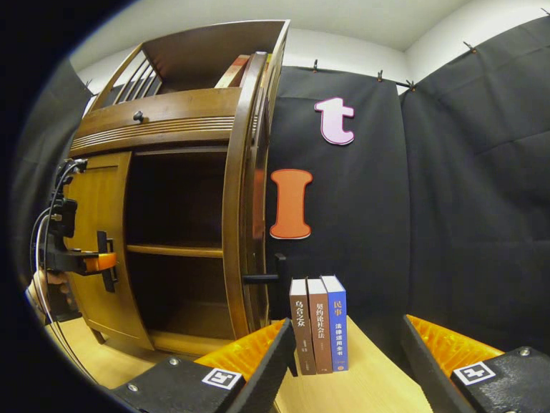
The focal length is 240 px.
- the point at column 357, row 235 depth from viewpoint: 38 inches
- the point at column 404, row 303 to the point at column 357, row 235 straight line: 18 inches
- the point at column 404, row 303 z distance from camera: 35 inches
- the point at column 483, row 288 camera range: 18 inches
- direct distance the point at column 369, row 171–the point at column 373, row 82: 26 inches
